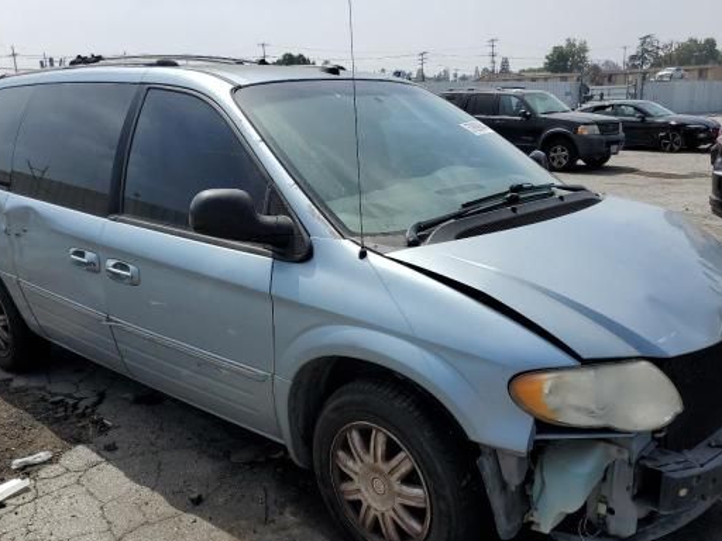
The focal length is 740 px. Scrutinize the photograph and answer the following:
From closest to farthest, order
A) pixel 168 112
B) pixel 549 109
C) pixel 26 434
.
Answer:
pixel 168 112, pixel 26 434, pixel 549 109

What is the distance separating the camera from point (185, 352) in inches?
127

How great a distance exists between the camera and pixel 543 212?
3028mm

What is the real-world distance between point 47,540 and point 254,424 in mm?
971

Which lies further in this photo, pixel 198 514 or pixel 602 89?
pixel 602 89

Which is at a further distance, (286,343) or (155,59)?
(155,59)

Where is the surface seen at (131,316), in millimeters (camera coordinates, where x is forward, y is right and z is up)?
(3431, -1065, -213)

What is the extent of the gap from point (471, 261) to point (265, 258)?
0.82 metres

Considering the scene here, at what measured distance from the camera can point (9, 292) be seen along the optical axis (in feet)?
14.6

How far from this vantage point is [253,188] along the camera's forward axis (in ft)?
9.66

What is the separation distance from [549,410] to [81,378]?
3466mm

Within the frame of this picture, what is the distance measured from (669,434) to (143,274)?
2229 mm

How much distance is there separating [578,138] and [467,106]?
2824mm

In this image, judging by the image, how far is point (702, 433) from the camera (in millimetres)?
2442

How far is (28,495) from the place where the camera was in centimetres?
340

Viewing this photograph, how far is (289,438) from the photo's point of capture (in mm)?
2947

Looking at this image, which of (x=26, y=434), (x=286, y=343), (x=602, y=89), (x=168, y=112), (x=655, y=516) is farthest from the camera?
(x=602, y=89)

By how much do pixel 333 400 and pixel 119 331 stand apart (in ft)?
4.59

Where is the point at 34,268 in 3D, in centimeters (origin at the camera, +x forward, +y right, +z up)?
(406, -179, 1)

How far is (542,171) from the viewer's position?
145 inches

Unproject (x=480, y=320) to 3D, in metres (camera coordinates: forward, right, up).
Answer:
(2.28, 0.37, -0.16)

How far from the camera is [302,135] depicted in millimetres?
3060

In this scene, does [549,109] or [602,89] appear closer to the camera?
[549,109]
